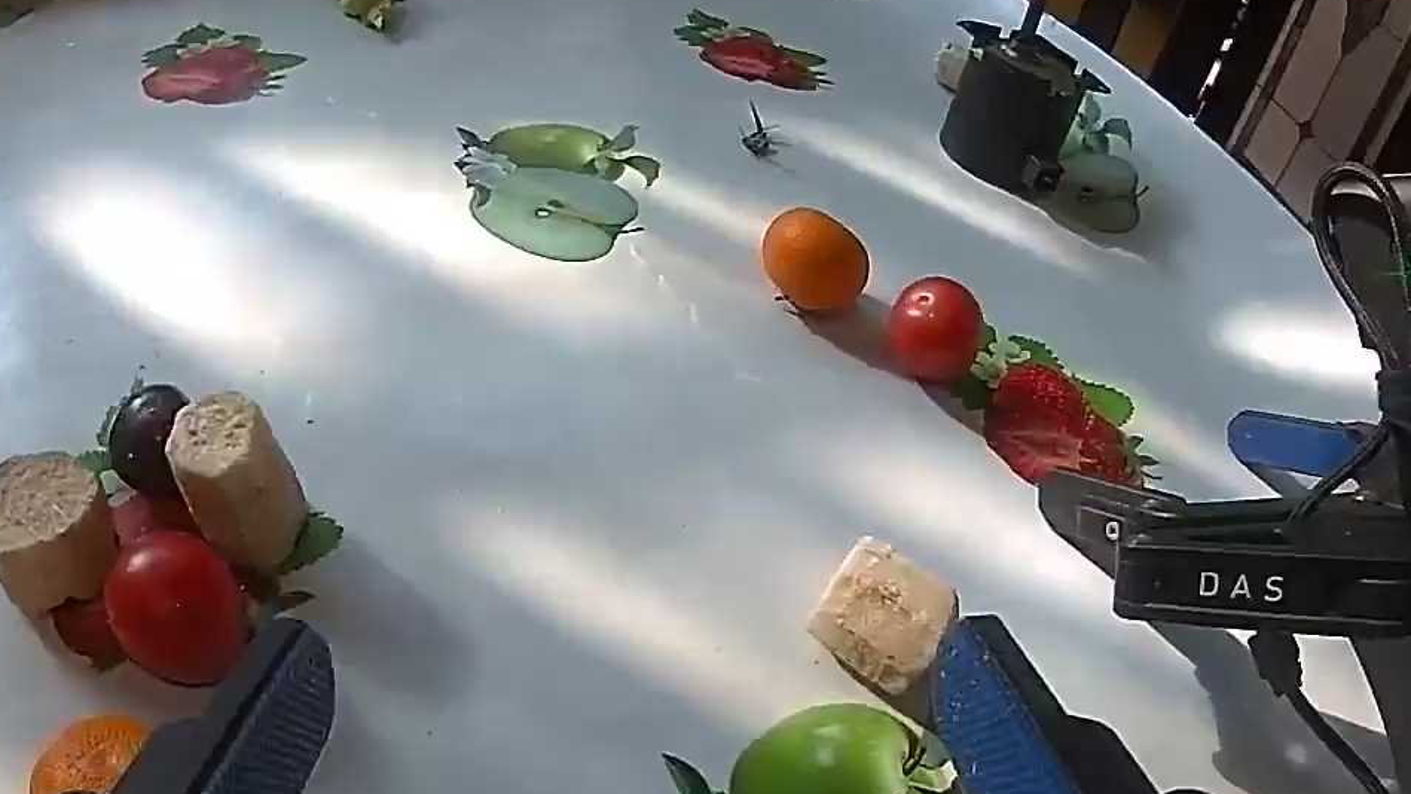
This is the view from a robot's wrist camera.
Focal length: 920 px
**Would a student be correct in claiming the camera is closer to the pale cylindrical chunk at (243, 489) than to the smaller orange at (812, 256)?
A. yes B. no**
A.

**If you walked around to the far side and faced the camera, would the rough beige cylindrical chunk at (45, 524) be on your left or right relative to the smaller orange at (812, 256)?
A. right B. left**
A.

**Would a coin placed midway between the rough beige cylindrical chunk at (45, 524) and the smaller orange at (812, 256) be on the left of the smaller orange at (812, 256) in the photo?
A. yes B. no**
A.

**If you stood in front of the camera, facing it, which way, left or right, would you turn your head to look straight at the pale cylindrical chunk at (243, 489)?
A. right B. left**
A.

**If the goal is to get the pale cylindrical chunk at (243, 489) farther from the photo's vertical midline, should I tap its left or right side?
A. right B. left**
A.

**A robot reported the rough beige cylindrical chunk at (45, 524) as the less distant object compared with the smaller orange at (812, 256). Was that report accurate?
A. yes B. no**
A.

